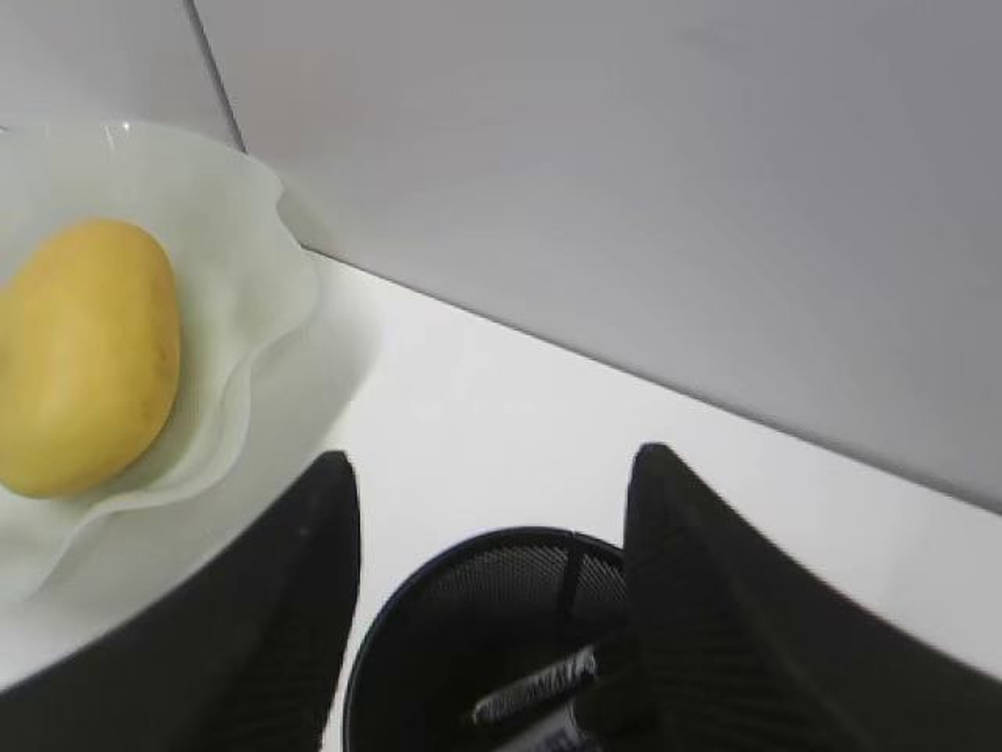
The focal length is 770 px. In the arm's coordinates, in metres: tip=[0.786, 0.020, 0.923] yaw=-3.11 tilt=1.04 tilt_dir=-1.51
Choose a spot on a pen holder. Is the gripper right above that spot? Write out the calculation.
Pen holder: at (503, 643)
Where the gripper would land: (507, 634)
Gap right in the picture ≈ -0.001 m
Gap up in the picture ≈ -0.002 m
Picture right, in the arm's axes = (cos(yaw), sin(yaw)) = (cos(-3.11), sin(-3.11)) = (-1.000, -0.032)
Picture up, in the arm's axes = (-sin(yaw), cos(yaw)) = (0.032, -1.000)
Move = gap right * picture right + gap up * picture up = -0.001 * (-1.000, -0.032) + (-0.002) * (0.032, -1.000) = (0.001, 0.002) m
Goal = tip + move = (0.786, 0.020) + (0.001, 0.002) = (0.787, 0.022) m
Distance to move = sqrt(0.001^2 + 0.002^2) = 0.002 m
Lined up (within 0.02 m)? 0.002 < 0.02, so yes
